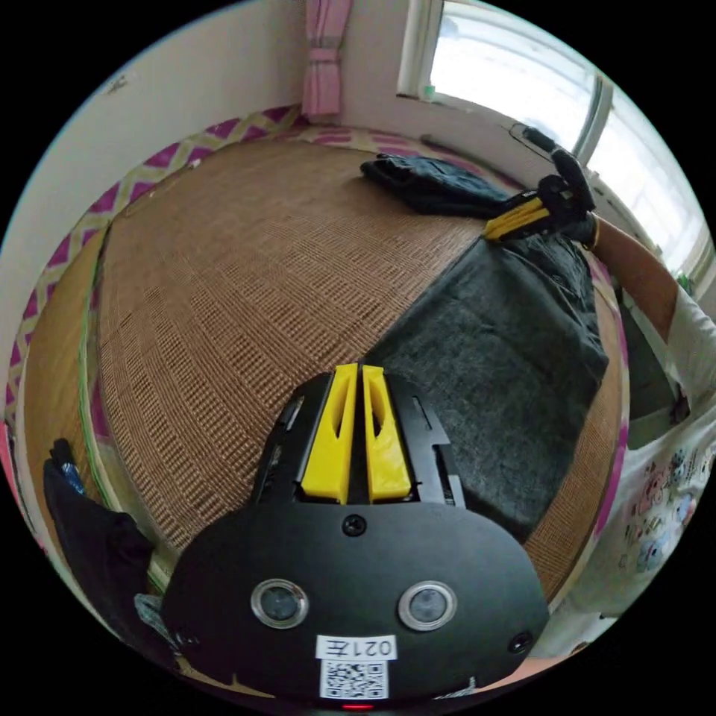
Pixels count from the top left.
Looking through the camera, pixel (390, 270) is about 10 inches away.
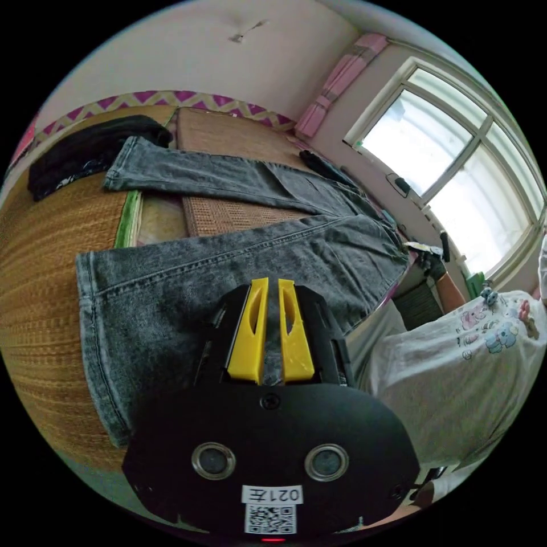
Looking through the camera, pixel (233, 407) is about 2 inches away.
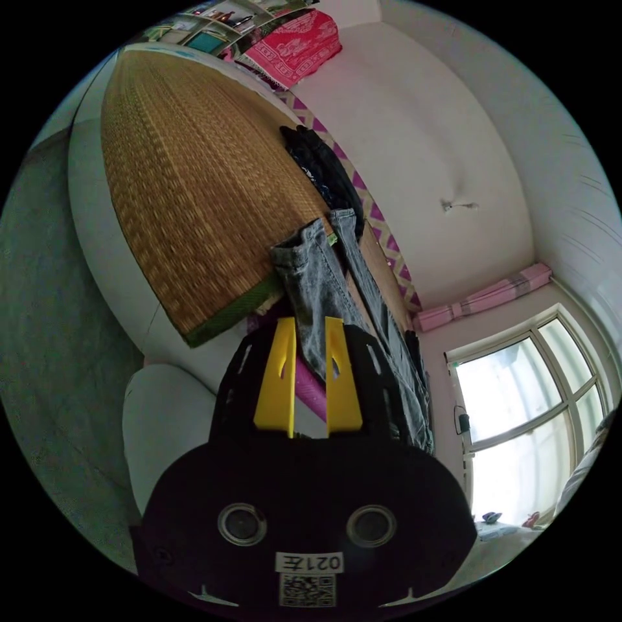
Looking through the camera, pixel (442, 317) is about 78 inches away.
